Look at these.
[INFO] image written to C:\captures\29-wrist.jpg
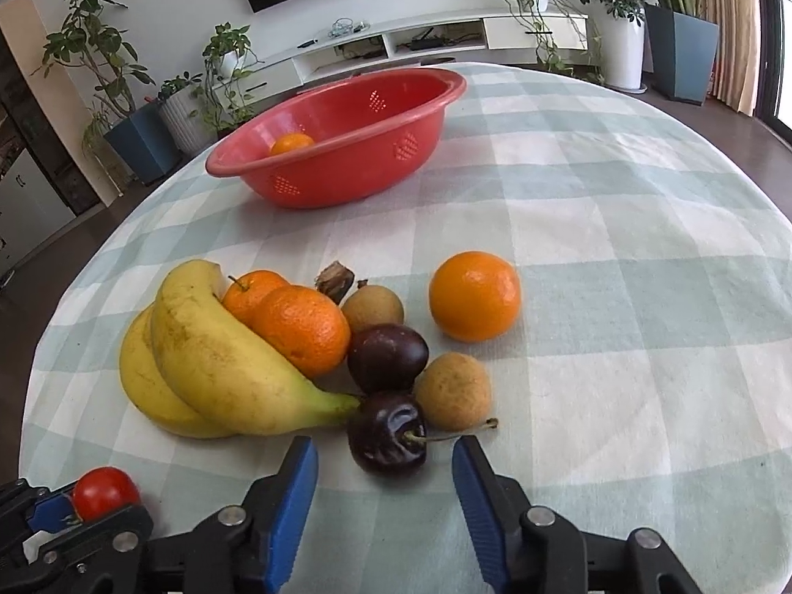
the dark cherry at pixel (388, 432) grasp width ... 2.6 centimetres
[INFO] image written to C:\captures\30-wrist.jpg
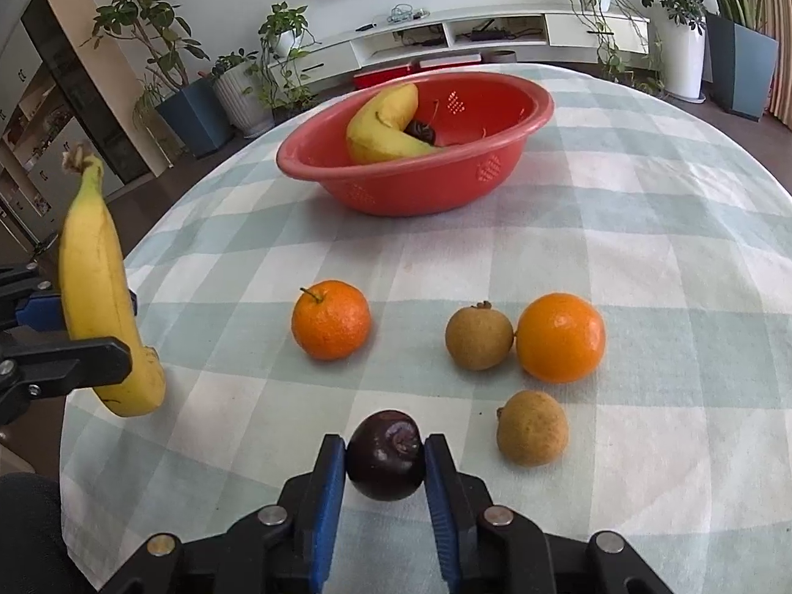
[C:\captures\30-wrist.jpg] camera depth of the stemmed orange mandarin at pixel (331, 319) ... 16.7 centimetres
